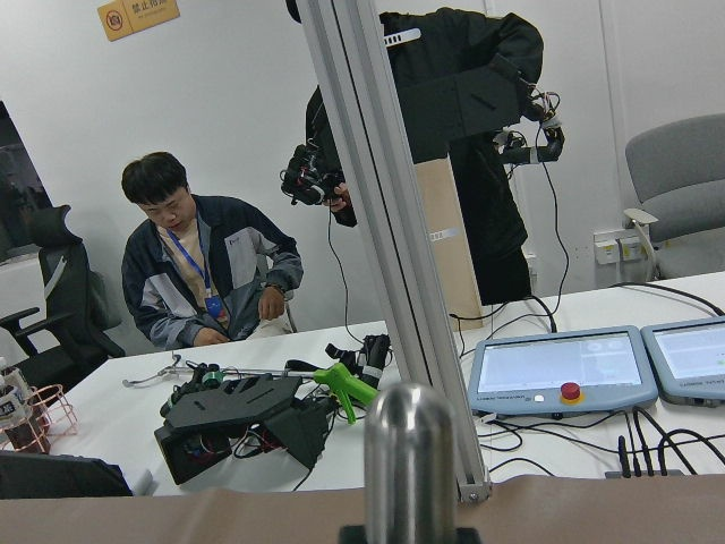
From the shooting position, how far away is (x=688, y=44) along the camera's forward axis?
6.820ft

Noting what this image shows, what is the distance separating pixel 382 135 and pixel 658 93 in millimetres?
2170

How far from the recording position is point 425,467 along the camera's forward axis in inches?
4.24

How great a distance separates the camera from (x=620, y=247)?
2.35 meters

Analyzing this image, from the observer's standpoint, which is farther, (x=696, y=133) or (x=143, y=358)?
(x=696, y=133)

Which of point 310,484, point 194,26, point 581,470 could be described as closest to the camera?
point 581,470

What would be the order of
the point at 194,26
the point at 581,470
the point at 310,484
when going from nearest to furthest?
the point at 581,470 < the point at 310,484 < the point at 194,26

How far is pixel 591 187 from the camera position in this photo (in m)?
2.35

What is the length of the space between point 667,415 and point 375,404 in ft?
2.73

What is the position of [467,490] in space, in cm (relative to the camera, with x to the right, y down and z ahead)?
(11.7, 24.9, 59.3)

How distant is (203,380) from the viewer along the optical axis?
3.648 ft

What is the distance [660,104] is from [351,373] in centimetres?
192.2

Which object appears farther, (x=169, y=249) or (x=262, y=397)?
(x=169, y=249)

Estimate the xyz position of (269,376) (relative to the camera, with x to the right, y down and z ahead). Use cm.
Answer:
(-18.0, 20.2, 99.2)

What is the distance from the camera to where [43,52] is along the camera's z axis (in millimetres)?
2587

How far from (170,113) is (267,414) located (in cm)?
214.6

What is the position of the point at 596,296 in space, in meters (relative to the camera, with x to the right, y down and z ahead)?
(0.527, 0.059, 1.188)

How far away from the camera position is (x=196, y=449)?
3.165 feet

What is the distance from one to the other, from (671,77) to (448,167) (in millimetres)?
1613

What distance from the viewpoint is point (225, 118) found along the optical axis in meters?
2.55

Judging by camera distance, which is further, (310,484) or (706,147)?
(706,147)

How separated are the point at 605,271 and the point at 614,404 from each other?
1.85 metres

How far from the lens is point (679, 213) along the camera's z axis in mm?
2016
